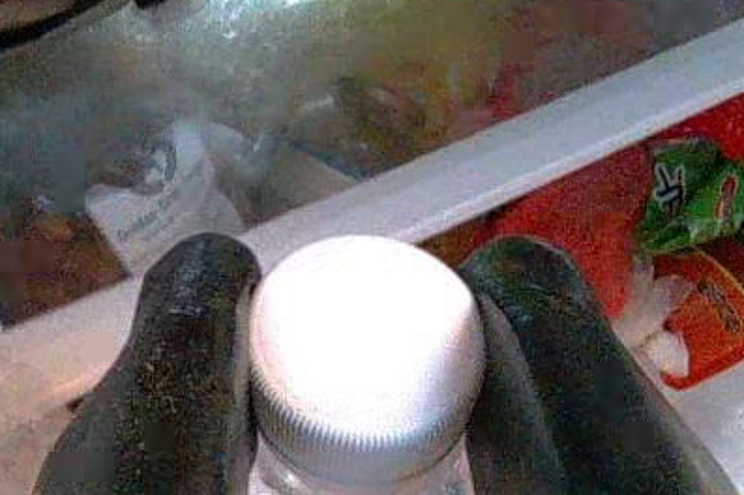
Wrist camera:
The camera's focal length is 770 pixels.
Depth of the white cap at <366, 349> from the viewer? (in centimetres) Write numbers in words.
Eight centimetres.
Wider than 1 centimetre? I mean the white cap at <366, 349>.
Yes.
